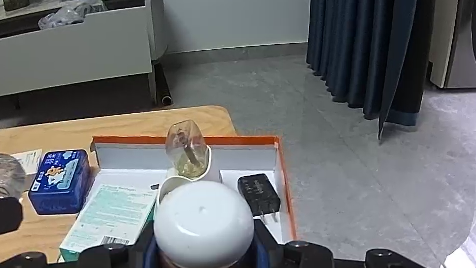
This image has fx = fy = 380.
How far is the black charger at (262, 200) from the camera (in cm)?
43.1
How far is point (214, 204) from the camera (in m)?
0.109
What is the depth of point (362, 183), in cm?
102.6
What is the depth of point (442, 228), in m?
0.845
